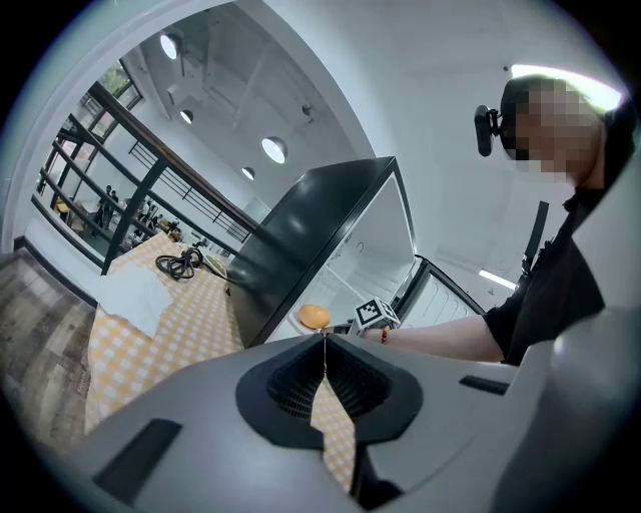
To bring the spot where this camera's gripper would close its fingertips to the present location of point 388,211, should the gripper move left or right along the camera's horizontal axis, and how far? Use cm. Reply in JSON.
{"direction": "right", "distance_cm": 17.5}

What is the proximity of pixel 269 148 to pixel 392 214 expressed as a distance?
297.7 cm

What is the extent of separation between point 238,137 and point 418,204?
447.5 cm

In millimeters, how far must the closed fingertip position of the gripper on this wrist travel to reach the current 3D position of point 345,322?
494

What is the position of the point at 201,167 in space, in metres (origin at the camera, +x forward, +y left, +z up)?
(3.042, 3.234, 2.419)

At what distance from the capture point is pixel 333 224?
25.9 centimetres

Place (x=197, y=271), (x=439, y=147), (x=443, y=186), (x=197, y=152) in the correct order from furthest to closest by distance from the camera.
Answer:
(x=197, y=152) > (x=443, y=186) > (x=439, y=147) > (x=197, y=271)

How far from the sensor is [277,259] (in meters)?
0.304

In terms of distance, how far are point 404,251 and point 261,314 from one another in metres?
0.503

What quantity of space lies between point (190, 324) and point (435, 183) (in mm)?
3549

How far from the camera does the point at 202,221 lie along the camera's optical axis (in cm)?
375.0

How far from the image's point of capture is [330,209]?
0.290 metres

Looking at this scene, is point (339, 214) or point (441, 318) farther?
point (441, 318)

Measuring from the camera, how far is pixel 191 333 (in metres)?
0.186

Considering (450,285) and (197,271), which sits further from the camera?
(450,285)

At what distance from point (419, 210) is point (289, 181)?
340.6 centimetres

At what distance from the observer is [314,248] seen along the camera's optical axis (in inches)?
9.91

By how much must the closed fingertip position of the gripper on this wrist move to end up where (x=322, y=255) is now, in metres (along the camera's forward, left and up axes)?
(0.133, 0.009, 0.056)

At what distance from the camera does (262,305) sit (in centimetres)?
25.4

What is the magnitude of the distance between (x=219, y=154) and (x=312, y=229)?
4.691m

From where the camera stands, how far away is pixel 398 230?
439 mm

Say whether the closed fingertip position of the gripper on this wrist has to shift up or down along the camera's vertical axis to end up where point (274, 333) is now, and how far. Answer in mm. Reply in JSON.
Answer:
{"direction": "down", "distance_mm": 74}

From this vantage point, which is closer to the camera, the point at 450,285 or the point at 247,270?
the point at 247,270

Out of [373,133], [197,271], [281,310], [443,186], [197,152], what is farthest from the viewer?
[197,152]

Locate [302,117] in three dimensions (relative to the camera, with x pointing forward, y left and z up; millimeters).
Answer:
(2250, 375, 2677)

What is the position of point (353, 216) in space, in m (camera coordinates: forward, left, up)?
(0.255, -0.053, 0.072)

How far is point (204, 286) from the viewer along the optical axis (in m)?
0.326
